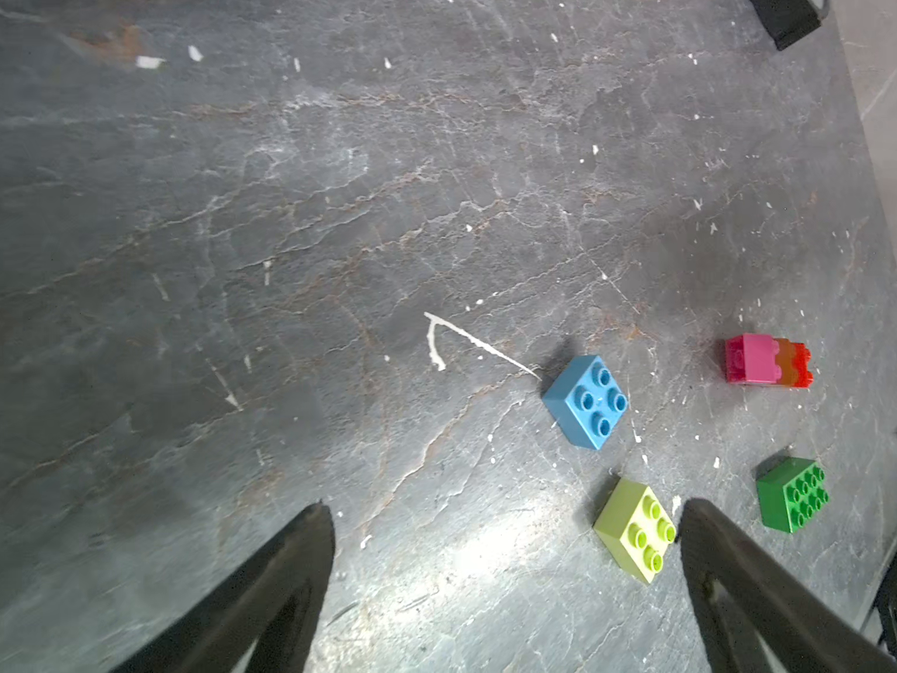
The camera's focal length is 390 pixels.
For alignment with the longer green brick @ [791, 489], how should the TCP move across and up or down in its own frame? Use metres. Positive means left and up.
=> (-0.210, -0.155)
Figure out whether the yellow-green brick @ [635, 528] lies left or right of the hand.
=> right
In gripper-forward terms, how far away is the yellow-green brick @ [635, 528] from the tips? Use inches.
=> 2.6
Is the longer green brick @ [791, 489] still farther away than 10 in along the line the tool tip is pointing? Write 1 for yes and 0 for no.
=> 0
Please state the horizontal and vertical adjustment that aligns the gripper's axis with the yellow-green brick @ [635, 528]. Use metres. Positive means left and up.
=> (-0.064, -0.094)
